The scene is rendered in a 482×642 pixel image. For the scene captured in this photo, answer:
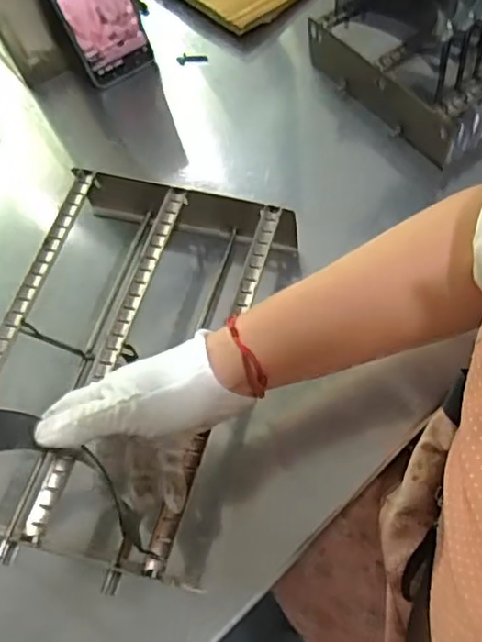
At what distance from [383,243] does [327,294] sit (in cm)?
5.6

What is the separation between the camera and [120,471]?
450mm

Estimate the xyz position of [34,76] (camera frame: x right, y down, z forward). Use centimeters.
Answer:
(-21.9, -26.8, 71.2)

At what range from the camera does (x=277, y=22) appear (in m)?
0.726

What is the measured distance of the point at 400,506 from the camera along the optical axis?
45.2 centimetres

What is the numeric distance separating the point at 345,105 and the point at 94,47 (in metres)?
0.270

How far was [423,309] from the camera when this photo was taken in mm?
390

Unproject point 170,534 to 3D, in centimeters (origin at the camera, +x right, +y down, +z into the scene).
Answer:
(-4.5, 14.4, 44.1)

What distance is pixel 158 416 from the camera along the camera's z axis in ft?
1.260

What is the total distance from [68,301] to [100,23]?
0.292 metres

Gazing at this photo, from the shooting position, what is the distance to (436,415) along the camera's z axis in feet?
1.528

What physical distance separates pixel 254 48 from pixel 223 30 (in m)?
0.040

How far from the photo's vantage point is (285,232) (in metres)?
0.561

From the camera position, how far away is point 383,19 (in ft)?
2.028

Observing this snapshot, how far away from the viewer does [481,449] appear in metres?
0.287

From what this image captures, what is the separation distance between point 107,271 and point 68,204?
85 mm

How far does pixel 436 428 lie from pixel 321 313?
149mm

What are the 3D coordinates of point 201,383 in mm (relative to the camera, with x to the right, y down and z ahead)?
(-21, 37, 378)
